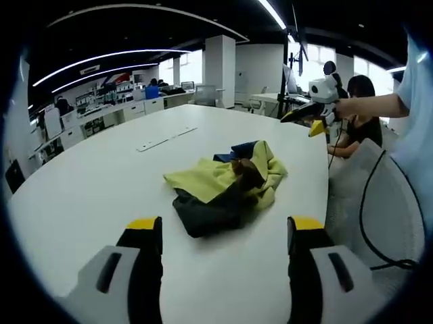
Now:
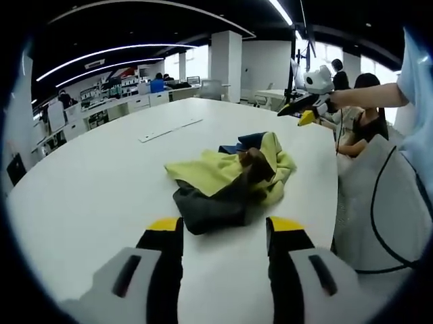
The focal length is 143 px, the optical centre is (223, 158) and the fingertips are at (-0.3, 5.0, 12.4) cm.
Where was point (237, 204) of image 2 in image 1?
[231, 210]
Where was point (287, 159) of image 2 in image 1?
[279, 165]
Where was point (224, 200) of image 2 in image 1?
[219, 206]
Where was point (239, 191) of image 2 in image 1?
[233, 197]
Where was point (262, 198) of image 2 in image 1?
[254, 203]
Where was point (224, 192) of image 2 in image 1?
[219, 199]
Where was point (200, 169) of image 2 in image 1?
[197, 178]
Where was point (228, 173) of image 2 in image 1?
[223, 181]
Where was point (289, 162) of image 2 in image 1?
[280, 168]
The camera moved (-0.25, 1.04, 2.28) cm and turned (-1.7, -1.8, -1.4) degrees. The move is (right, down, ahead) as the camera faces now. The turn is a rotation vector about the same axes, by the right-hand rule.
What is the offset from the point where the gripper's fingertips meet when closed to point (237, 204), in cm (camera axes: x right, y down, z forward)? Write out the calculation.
Match in image 1: (231, 210)
Lens distortion: small
With the camera's turn undone = (231, 210) rotated by (1.7, 1.8, 1.4) degrees = (234, 206)
Shift in x = 234 − 237 = -3 px, too small to triangulate
Depth by eye ≈ 19.1 cm
Right of the camera ≈ 1.9 cm
Down from the camera ≈ 6.4 cm
From the fingertips = (right, down, depth) − fingertips = (1.9, 6.4, 19.1) − (-0.3, 5.0, 12.4) = (2.2, 1.4, 6.7) cm
Between the fingers? no
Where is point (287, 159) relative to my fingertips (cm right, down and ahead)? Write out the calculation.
Match in image 1: (279, 165)
Lens distortion: small
With the camera's turn undone = (279, 165) rotated by (1.7, 1.8, 1.4) degrees = (284, 162)
Shift in x = 284 − 287 = -3 px, too small to triangulate
Depth by eye ≈ 31.3 cm
Right of the camera ≈ 15.2 cm
Down from the camera ≈ 0.2 cm
From the fingertips = (right, down, depth) − fingertips = (15.2, 0.2, 31.3) − (-0.3, 5.0, 12.4) = (15.5, -4.8, 18.9) cm
Between the fingers? no
